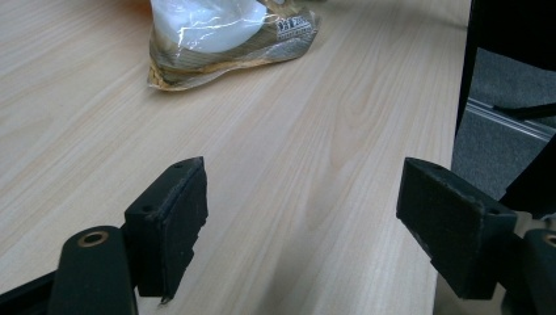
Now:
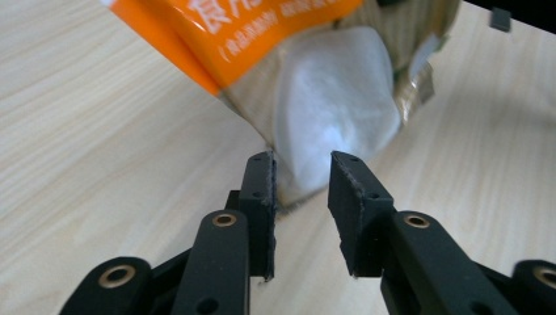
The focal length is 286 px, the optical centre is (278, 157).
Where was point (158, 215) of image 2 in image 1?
[79, 113]
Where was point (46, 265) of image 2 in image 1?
out of view
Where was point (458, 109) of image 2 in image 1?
[361, 32]
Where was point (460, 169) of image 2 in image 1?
[357, 73]
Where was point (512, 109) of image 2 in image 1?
[408, 31]
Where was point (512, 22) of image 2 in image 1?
out of view
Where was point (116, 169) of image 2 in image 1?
[40, 82]
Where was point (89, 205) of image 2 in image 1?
[13, 107]
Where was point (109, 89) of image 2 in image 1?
[35, 23]
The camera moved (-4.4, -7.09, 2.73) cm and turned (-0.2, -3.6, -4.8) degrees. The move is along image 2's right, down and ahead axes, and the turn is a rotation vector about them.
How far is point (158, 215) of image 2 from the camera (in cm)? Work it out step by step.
Same point in image 1: (79, 113)
Lens distortion: small
Without the rotation = (79, 113) rotated by (0.2, 3.6, 4.8) degrees = (109, 99)
Parallax in y = 99 − 215 = -116 px
Pixels from centre = 99 − 157 = -58 px
Depth = (focal length × move down − pixels from centre × move ahead) / parallax = (286 × (-7.09) − (-58) × 2.73) / (-116) = (-2027.74 − (-158.34)) / (-116) = -1869.4 / (-116) = 16.1 cm
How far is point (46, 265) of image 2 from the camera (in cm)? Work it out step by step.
Same point in image 1: out of view, so can't triangulate
Depth ≈ 13.8 cm
